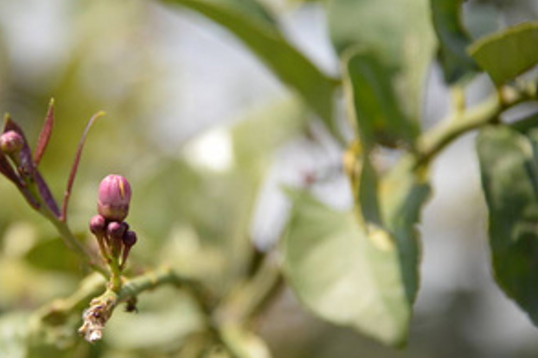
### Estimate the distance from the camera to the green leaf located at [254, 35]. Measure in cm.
roughly 39.5 cm

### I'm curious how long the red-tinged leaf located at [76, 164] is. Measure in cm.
roughly 2.4 cm

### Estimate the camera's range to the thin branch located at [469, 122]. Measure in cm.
roughly 37.5 cm

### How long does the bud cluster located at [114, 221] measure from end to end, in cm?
roughly 2.0 cm

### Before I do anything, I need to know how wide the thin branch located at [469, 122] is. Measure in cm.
roughly 0.5 cm

